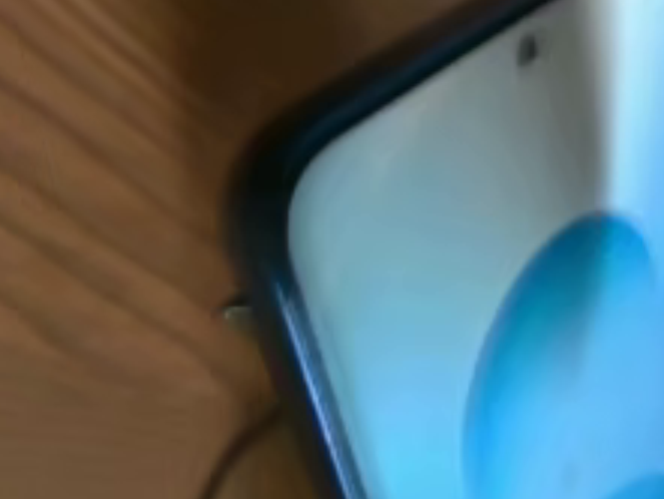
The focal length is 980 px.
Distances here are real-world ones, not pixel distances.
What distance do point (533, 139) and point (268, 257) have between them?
0.118 ft

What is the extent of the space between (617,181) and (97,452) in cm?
25.6

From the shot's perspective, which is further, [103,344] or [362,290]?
[103,344]

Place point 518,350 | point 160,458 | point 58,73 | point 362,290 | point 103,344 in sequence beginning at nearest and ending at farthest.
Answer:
point 362,290, point 518,350, point 58,73, point 103,344, point 160,458

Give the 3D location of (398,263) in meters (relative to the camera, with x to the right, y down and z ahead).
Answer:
(0.007, 0.001, 0.094)

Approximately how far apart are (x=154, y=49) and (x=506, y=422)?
202 millimetres

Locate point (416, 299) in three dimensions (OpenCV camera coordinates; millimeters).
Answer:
(9, 5, 97)

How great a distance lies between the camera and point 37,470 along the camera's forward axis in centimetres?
31.3

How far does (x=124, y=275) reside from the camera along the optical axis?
1.024 feet

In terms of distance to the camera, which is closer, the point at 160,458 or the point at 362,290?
the point at 362,290

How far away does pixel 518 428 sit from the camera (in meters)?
0.115

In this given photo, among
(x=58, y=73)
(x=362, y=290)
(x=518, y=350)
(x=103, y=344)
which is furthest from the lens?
(x=103, y=344)

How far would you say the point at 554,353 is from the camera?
117 millimetres

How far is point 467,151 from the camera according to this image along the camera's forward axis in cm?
9.8

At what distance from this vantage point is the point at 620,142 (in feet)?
0.387

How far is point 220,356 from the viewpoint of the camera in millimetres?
371

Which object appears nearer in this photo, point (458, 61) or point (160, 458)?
point (458, 61)

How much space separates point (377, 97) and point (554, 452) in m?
0.056

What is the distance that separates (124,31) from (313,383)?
0.204m

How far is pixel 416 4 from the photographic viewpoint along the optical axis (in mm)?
387

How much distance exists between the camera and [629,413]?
0.439ft

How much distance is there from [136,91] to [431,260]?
205mm

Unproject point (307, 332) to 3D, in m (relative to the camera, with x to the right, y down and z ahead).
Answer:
(-0.002, 0.008, 0.088)
